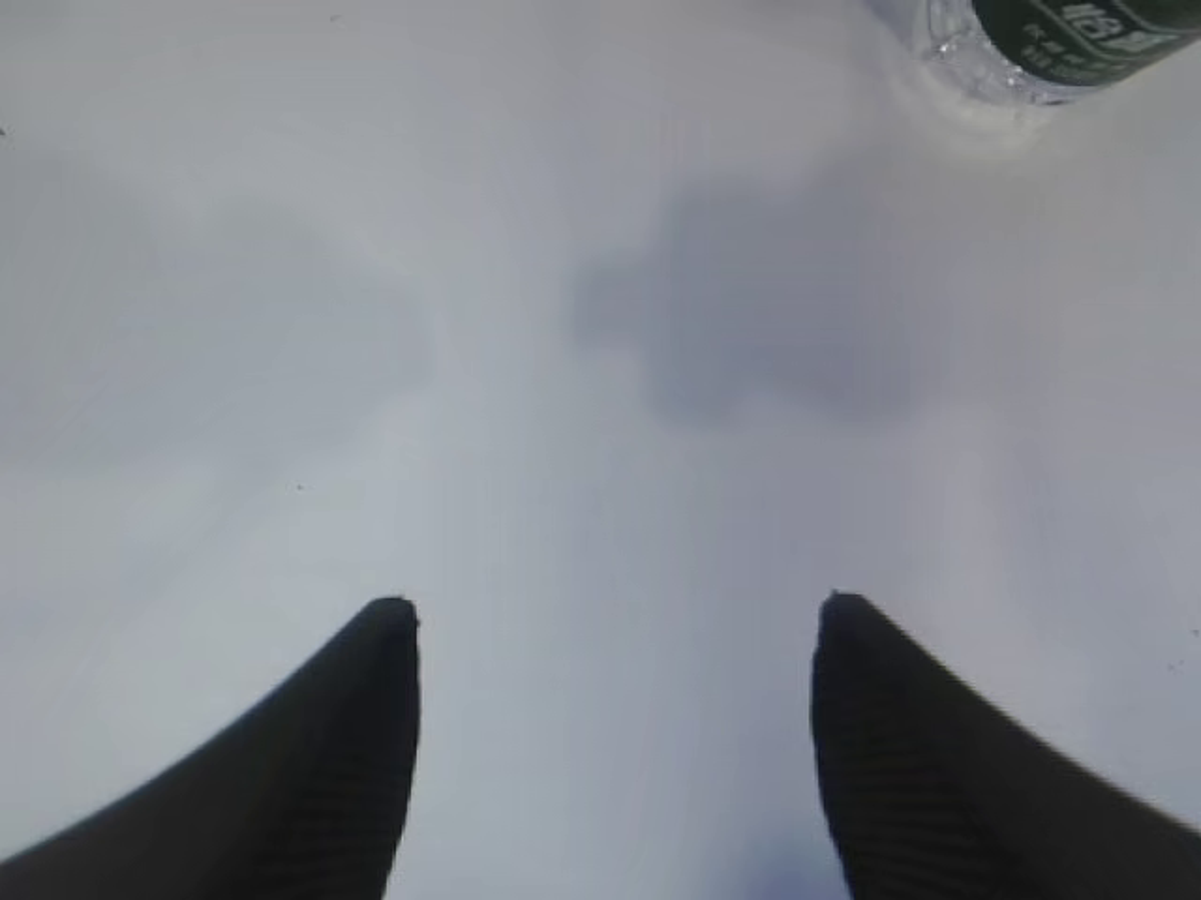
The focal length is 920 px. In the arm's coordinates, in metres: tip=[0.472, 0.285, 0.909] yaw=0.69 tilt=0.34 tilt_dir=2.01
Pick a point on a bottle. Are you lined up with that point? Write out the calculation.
Bottle: at (1010, 51)
Where the gripper would land: (569, 515)
Offset right in the picture ≈ 0.106 m
Offset up in the picture ≈ 0.117 m
Picture right, in the arm's axes = (cos(yaw), sin(yaw)) = (cos(0.69), sin(0.69)) = (0.771, 0.637)
Picture up, in the arm's axes = (-sin(yaw), cos(yaw)) = (-0.637, 0.771)
Move = offset right × picture right + offset up × picture up = 0.106 × (0.771, 0.637) + 0.117 × (-0.637, 0.771) = (0.007, 0.158) m
Goal = tip + move = (0.472, 0.285) + (0.007, 0.158) = (0.479, 0.443) m
Distance to move = √(0.007² + 0.158²) = 0.158 m
Lined up (within 0.02 m)? 0.158 ≥ 0.02, so no
